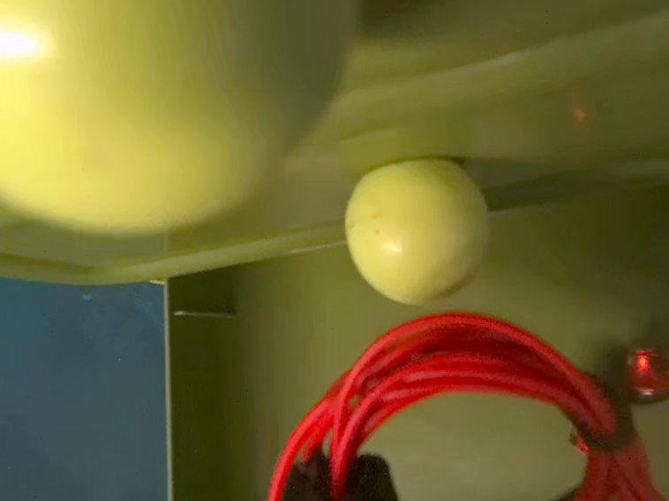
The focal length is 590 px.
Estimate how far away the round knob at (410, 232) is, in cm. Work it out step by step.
Actual span ~ 2.3 cm
Endpoints: (344, 232), (489, 232)
Span in the image = 489 - 344 = 145 px
Distance = focal length * actual span / span in the image = 590 * 2.3 / 145 = 9.4 cm
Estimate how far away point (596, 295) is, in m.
0.18
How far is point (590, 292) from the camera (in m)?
0.18
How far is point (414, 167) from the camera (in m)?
0.09
